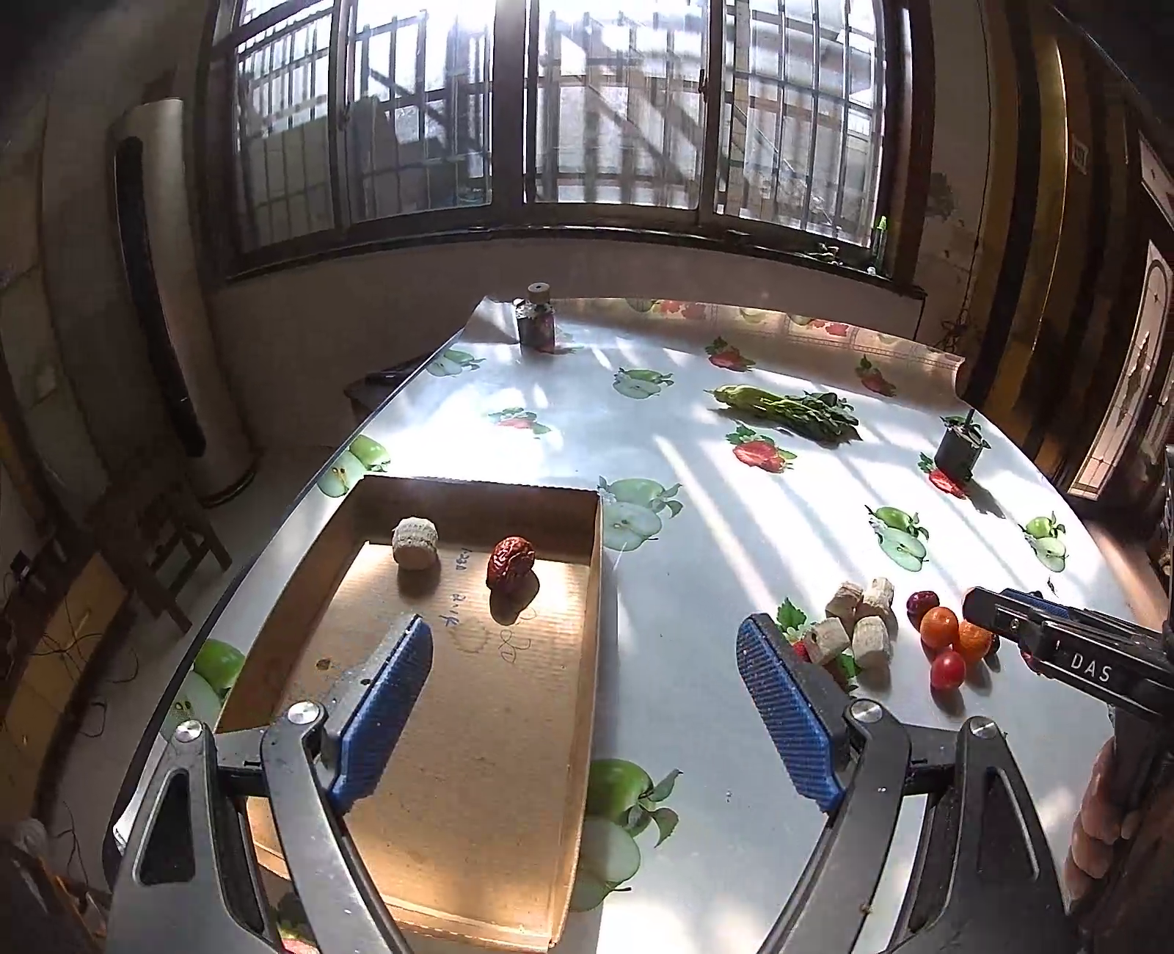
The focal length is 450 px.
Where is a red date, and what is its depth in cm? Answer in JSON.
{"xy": [511, 558], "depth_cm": 30.3}
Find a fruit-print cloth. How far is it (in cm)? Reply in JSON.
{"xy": [715, 534], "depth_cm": 36.2}
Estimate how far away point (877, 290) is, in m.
1.11
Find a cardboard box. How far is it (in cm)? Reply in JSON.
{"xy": [467, 833], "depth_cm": 18.0}
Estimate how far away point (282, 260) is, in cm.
131.3
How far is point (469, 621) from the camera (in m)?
0.29
